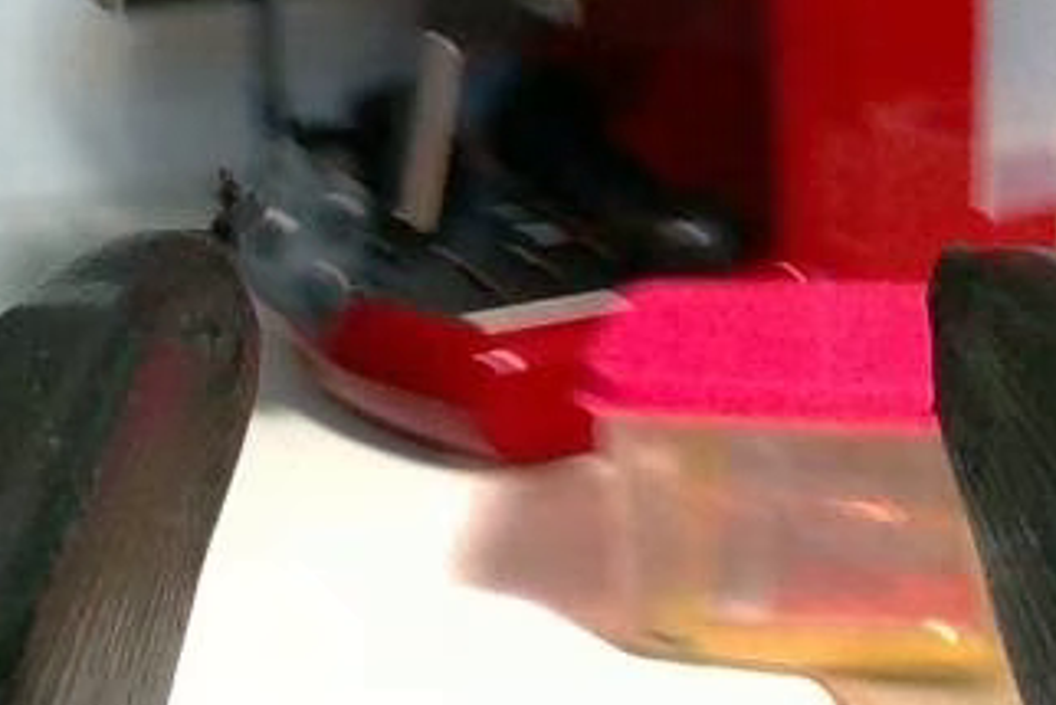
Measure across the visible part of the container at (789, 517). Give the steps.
True span ≈ 9.2 cm
Opposite edges: (757, 279), (810, 673)
Span in the image = √((810 - 757)² + (673 - 279)²) = 398 px
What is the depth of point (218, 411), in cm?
9.2
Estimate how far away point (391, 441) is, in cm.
42.5
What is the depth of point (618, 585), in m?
0.301
